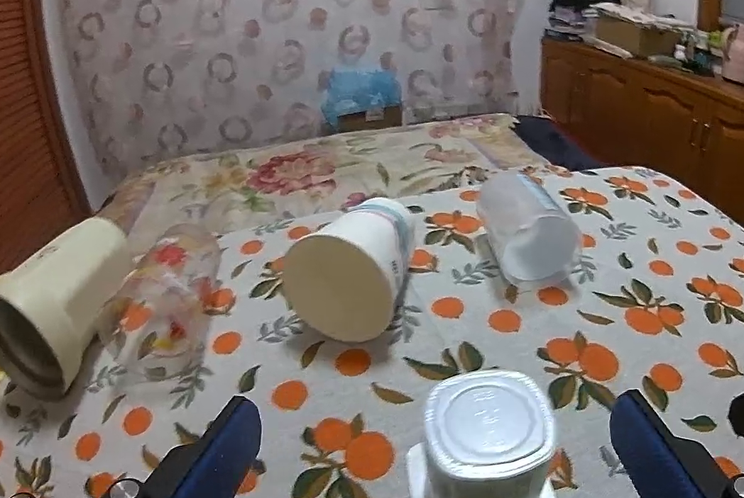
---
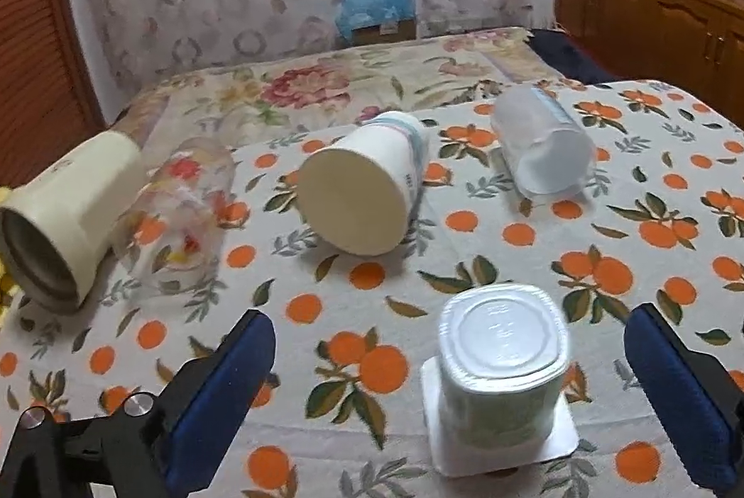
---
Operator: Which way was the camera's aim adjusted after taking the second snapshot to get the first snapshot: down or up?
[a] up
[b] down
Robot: [a] up
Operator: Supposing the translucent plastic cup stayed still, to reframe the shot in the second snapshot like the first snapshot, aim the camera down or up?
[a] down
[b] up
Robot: [b] up
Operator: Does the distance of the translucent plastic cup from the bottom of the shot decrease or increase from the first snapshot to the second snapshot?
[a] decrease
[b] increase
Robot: [b] increase
